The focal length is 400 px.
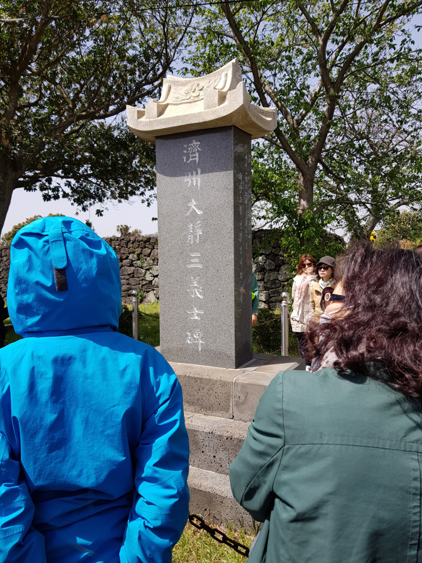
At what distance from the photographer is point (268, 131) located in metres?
3.57

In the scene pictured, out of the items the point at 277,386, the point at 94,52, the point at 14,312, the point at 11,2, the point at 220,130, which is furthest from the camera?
the point at 94,52

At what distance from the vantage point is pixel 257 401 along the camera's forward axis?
2957 mm

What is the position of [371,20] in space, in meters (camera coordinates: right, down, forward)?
(3.21, -5.23, 8.02)

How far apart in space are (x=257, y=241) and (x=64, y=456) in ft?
34.1

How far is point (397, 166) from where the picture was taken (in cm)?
872

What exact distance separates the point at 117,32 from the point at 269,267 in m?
6.91

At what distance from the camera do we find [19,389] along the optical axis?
1.02 m

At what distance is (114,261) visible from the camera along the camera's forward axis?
47.6 inches

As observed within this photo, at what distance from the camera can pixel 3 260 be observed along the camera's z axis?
15820 mm

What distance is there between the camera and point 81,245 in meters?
1.12

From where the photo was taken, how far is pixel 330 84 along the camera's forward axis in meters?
8.01

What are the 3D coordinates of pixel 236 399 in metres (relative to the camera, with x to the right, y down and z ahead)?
(0.20, 0.91, 3.08)

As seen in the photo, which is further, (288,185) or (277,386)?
(288,185)

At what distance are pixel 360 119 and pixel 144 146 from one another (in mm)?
5216

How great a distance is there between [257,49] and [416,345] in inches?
345

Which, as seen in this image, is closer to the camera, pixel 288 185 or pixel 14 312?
pixel 14 312

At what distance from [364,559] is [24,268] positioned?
106cm

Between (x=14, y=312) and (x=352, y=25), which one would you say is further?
(x=352, y=25)

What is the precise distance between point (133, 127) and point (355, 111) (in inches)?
298

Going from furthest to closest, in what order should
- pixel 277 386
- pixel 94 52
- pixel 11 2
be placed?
1. pixel 94 52
2. pixel 11 2
3. pixel 277 386

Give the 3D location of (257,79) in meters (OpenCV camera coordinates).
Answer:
(0.93, -4.07, 8.05)

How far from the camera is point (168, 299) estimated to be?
359cm
